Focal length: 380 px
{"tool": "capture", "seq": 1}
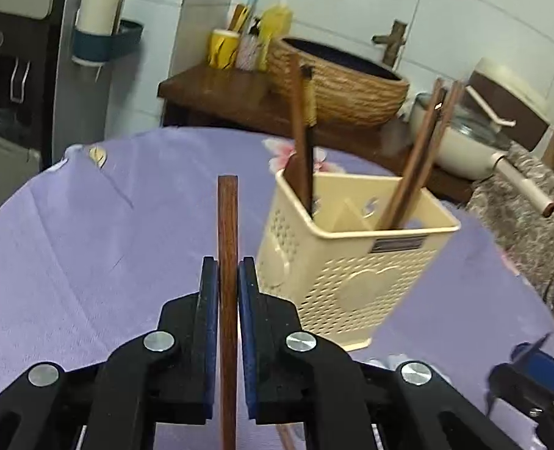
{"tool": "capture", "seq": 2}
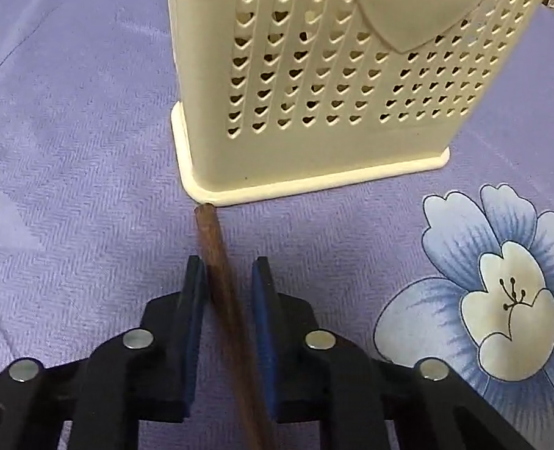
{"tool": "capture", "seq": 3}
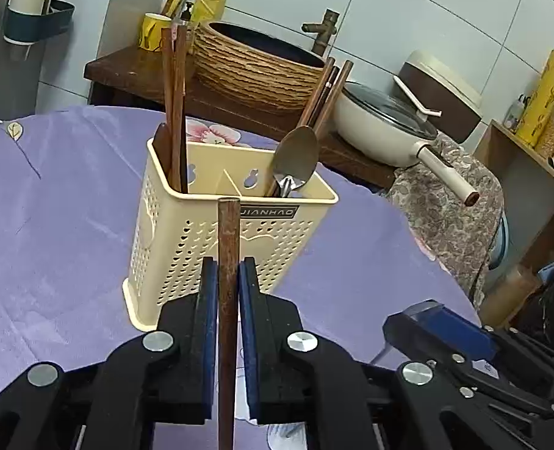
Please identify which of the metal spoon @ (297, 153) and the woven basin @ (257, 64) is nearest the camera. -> metal spoon
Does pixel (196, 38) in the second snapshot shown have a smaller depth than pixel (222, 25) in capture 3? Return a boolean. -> True
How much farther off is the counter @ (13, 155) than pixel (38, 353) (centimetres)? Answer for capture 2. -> 3.6
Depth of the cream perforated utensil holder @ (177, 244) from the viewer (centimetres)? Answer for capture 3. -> 24.9
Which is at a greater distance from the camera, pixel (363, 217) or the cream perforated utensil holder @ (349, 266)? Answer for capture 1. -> pixel (363, 217)
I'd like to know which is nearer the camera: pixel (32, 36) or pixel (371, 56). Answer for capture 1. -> pixel (32, 36)
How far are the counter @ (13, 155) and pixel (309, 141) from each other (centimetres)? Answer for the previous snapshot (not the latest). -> 13.3
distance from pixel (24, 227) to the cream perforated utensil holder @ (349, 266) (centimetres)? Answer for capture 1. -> 32.1
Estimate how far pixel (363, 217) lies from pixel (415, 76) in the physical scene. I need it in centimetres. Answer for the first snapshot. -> 101.0
